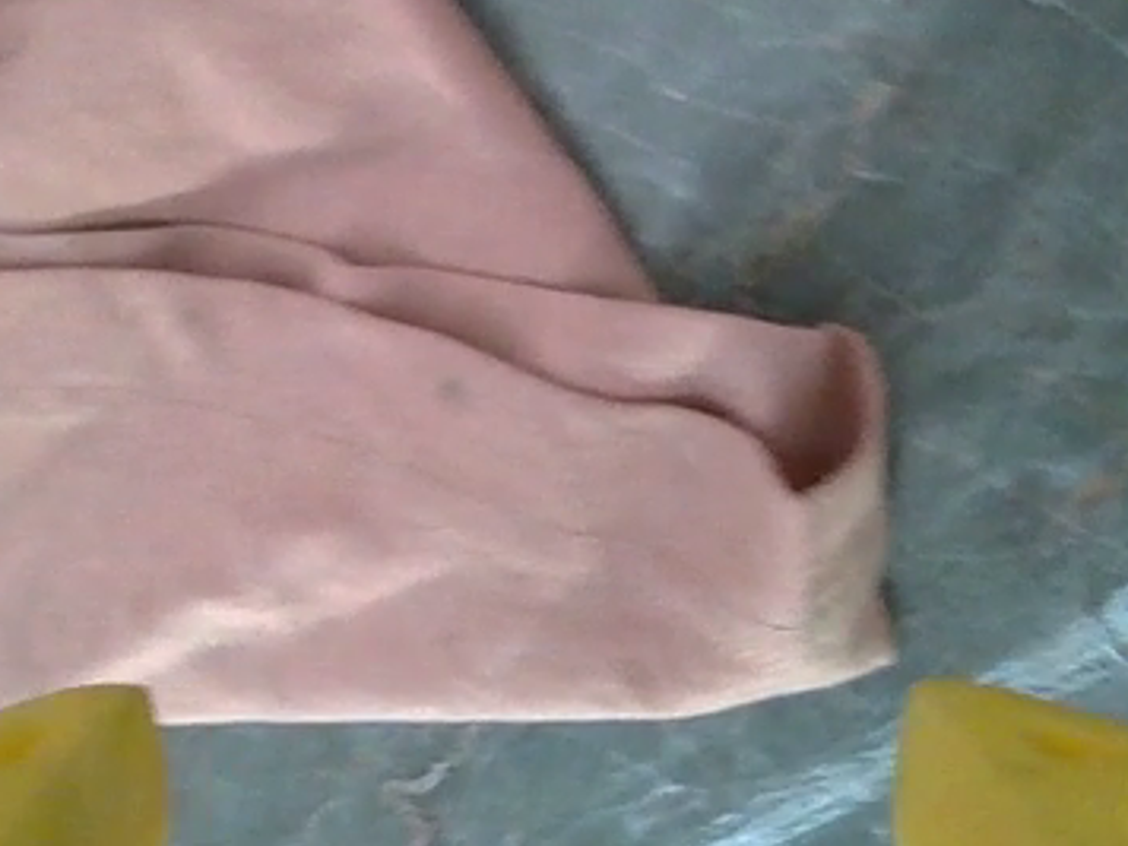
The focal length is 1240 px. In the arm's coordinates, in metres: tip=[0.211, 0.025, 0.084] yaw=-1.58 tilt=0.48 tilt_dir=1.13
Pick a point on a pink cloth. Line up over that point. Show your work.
Pink cloth: at (49, 274)
Spot straight below the gripper: (754, 440)
Error right in the picture ≈ -0.097 m
Error up in the picture ≈ 0.013 m
Picture right, in the arm's axes = (cos(yaw), sin(yaw)) = (cos(-1.58), sin(-1.58)) = (-0.009, -1.000)
Picture up, in the arm's axes = (-sin(yaw), cos(yaw)) = (1.000, -0.009)
Move = error right × picture right + error up × picture up = -0.097 × (-0.009, -1.000) + 0.013 × (1.000, -0.009) = (0.014, 0.097) m
Target = tip + move = (0.211, 0.025) + (0.014, 0.097) = (0.225, 0.122) m
Distance to move = √(0.014² + 0.097²) = 0.098 m
Lined up already (within 0.02 m)? 0.098 ≥ 0.02, so no
